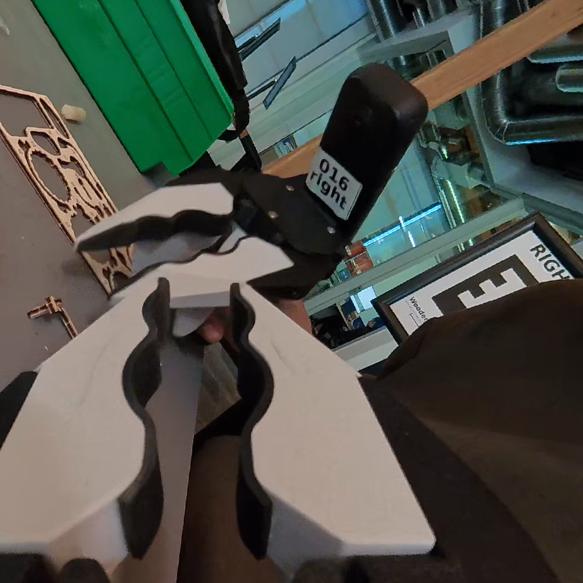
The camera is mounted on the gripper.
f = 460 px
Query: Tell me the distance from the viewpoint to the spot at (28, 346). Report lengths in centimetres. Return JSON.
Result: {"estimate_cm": 16.7}
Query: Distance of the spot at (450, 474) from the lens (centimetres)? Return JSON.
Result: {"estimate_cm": 7.8}
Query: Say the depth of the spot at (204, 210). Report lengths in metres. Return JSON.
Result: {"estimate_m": 0.246}
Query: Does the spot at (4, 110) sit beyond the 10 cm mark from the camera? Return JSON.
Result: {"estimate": true}
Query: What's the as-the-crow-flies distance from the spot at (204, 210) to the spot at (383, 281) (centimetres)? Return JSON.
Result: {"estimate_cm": 427.4}
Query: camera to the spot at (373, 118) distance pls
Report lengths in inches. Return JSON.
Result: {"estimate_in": 9.9}
